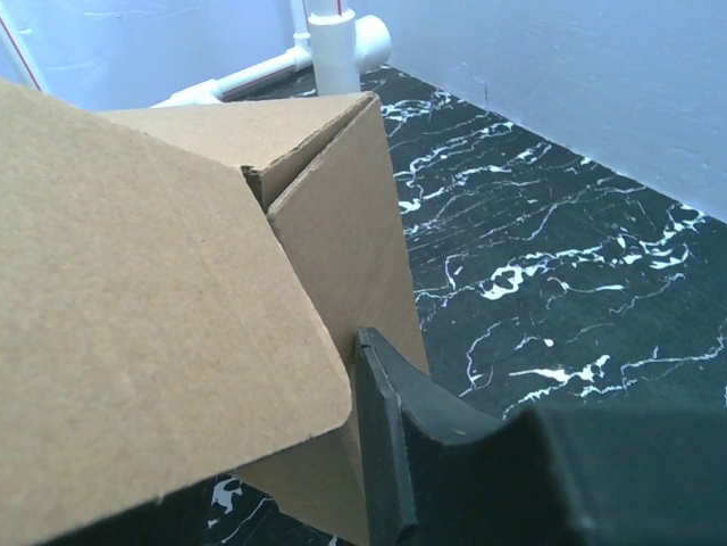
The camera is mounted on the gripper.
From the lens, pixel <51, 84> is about 65 cm away.
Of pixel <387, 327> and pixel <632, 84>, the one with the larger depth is pixel <632, 84>.
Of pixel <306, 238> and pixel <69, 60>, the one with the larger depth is pixel <69, 60>.
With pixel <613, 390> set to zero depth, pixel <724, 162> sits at 9 cm.
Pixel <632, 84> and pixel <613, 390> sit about 28 cm from each other.
